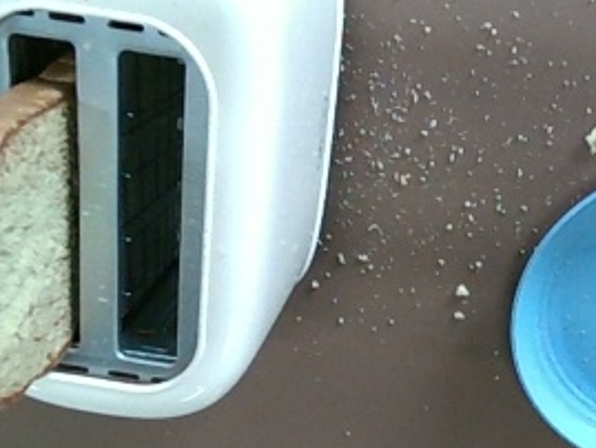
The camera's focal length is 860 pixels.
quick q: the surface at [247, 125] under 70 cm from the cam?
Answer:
yes
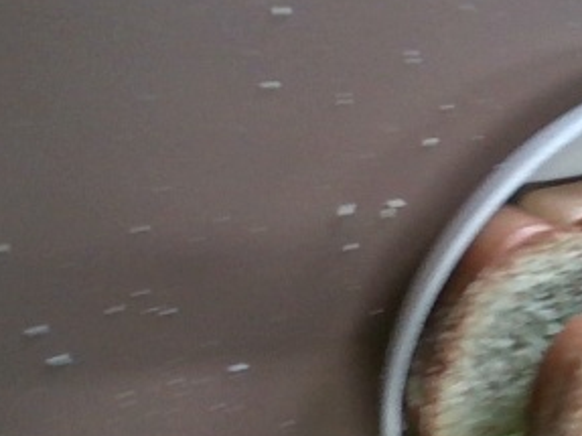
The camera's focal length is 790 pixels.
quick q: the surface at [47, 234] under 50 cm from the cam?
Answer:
yes
